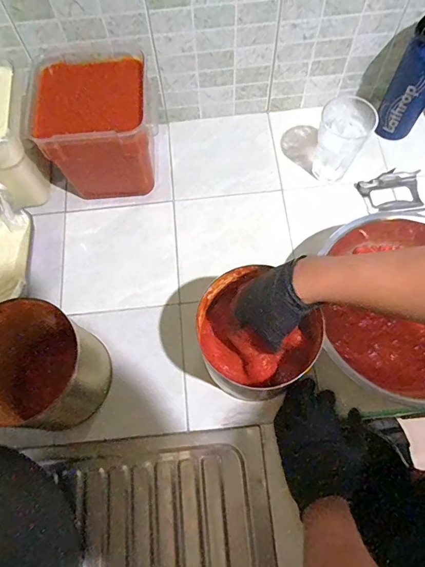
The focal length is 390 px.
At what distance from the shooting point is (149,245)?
0.70m

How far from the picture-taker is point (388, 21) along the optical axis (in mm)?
641

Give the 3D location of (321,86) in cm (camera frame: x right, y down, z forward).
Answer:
(20.6, -37.2, 74.7)

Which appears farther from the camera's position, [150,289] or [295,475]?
[150,289]

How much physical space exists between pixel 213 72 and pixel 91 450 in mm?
653

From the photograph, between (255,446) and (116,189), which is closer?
(255,446)

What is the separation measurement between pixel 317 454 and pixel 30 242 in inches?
22.42

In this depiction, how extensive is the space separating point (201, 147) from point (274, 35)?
0.23m

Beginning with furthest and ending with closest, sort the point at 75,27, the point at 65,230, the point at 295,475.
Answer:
the point at 65,230, the point at 75,27, the point at 295,475

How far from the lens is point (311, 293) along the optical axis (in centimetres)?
39.1

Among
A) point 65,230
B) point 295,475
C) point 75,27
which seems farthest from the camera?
point 65,230

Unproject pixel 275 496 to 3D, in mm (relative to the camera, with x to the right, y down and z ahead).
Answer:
(88, 298, 553)

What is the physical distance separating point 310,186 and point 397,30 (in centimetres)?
28.1

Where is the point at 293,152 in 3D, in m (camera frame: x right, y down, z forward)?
(0.155, -0.251, 0.755)

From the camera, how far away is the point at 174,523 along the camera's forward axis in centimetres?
55.7

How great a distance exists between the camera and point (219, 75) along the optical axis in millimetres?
704

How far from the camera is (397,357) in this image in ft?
1.89

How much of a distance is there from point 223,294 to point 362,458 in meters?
0.29

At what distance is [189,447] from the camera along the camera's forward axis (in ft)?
1.91

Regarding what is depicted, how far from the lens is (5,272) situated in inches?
25.67

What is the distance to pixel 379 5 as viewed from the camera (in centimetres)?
61.1

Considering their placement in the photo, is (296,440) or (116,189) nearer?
(296,440)

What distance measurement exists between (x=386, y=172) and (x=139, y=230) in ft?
1.49
